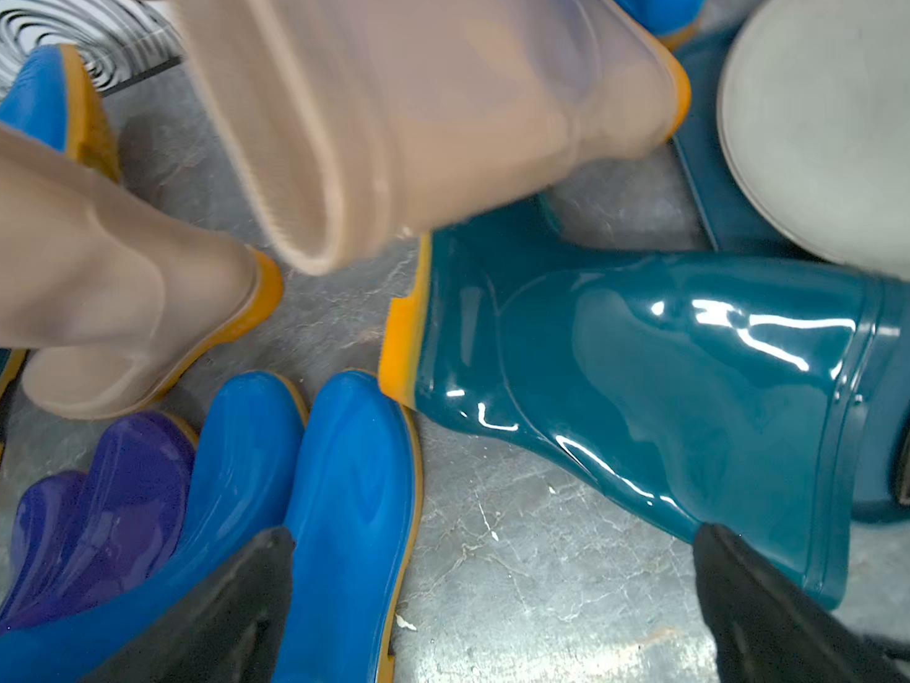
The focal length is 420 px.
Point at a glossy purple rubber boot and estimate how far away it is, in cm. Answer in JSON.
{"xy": [120, 537], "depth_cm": 29.6}
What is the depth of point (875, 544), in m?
0.234
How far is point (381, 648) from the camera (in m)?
0.260
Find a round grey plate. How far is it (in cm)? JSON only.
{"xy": [909, 101], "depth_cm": 25.7}
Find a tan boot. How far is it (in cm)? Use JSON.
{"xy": [50, 263], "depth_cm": 22.0}
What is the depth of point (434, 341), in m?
0.257
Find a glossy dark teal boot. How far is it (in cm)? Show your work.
Location: (681, 374)
Edge pixels: (386, 333), (857, 441)
Size in the image = √((857 - 386)² + (441 - 333)²) = 483 px
Physical size ≈ 27.3 cm
Distance from the camera = focal length · physical size / size in the image = 420 · 27.3 / 483 = 23.7 cm
